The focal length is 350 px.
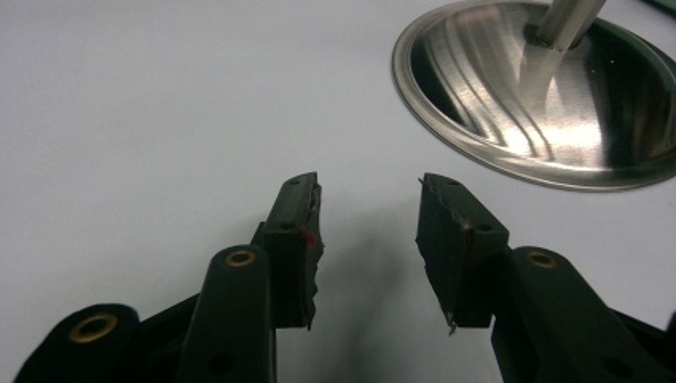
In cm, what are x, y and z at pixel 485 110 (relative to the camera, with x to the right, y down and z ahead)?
(6.6, -3.6, 15.5)

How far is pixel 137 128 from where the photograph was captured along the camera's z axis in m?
0.154

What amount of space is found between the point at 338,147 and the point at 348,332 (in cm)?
7.5

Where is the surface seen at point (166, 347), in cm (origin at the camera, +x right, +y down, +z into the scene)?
(-2.9, 2.6, 5.8)

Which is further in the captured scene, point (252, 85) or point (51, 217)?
point (252, 85)

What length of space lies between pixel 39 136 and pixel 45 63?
5.9cm

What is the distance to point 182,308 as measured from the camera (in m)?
0.063

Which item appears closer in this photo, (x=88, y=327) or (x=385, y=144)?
(x=88, y=327)

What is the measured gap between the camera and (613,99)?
158mm

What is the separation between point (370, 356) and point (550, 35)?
0.510 feet

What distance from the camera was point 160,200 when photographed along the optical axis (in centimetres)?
13.2

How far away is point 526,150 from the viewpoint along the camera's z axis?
0.465ft

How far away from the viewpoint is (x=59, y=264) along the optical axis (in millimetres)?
117

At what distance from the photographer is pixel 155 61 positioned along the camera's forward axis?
0.602ft

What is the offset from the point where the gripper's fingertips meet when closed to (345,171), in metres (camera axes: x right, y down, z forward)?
(-0.007, -0.010, 0.028)

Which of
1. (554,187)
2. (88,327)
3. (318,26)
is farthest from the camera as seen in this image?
(318,26)

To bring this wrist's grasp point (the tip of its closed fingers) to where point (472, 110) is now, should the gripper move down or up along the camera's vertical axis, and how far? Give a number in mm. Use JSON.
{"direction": "up", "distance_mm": 38}

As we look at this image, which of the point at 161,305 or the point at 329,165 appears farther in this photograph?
the point at 329,165

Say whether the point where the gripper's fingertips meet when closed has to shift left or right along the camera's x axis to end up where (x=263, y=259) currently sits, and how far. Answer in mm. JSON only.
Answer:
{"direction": "left", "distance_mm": 24}

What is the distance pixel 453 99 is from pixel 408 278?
8.9cm

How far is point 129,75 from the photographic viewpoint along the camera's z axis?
0.176 m

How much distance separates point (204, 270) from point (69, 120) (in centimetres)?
10.7

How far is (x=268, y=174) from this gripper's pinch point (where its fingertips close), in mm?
48

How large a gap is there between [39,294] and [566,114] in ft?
0.700

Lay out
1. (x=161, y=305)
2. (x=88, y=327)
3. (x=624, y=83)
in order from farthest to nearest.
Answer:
(x=624, y=83) > (x=161, y=305) > (x=88, y=327)

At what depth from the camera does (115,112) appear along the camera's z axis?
0.526 ft

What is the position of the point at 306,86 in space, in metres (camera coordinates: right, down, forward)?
(-0.015, -0.052, 0.171)
